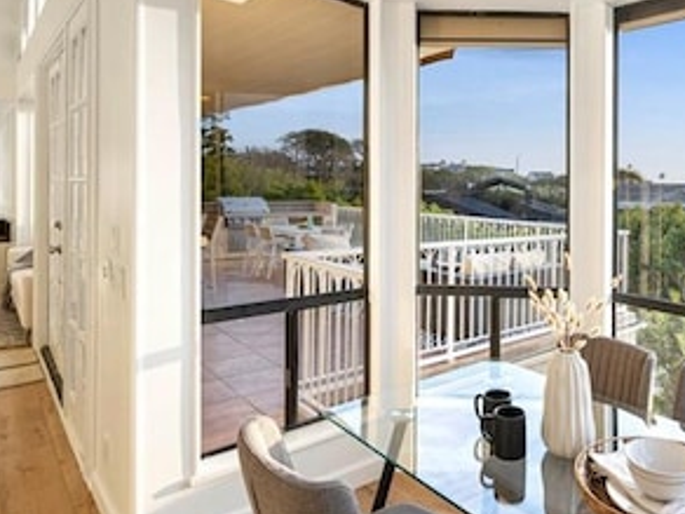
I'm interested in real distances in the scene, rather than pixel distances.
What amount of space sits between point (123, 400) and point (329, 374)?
3.14 ft

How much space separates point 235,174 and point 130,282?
653 millimetres

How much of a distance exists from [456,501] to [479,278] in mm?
1821

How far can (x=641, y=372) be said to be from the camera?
1999mm

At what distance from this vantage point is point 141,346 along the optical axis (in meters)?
2.53

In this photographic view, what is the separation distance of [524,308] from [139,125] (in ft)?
7.04

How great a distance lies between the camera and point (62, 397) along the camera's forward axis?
4369 millimetres

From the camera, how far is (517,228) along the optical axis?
3.18m

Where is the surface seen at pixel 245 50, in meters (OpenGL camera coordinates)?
(-0.41, 0.99, -2.88)

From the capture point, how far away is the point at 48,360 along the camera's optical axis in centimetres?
522

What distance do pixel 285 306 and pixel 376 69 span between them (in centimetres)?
131

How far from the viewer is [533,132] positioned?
306 cm

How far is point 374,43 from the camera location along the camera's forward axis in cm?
304

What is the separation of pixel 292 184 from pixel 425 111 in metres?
0.85

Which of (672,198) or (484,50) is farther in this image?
(484,50)

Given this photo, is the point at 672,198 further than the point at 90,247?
No

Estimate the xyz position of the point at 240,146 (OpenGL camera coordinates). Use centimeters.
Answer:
(-42, 52, -285)

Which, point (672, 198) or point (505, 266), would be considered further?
point (505, 266)

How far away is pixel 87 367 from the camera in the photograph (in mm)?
3389

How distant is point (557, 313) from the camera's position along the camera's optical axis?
165 centimetres

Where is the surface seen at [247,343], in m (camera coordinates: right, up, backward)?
(-0.39, -0.40, -2.95)
